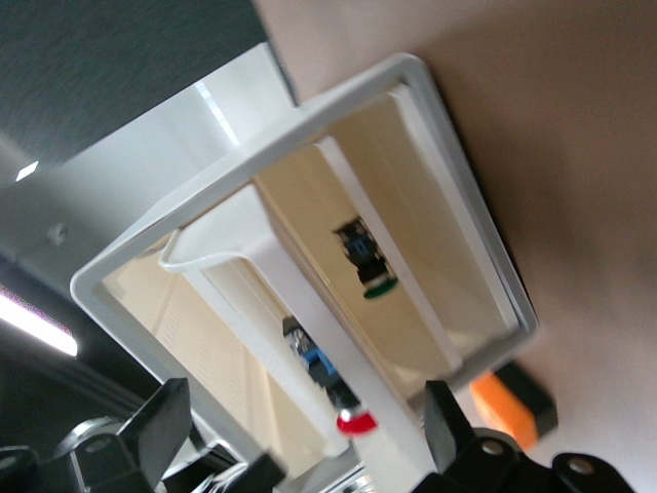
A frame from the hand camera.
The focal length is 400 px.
range to the surface at (137,300): 32.7 centimeters
range to the surface at (229,419): 34.2 centimeters
range to the surface at (384,55): 34.0 centimeters
range to the surface at (539,331): 38.0 centimeters
range to the surface at (129,348): 28.5 centimeters
range to the surface at (563,34): 17.7 centimeters
the surface at (490,412) camera range: 50.8 centimeters
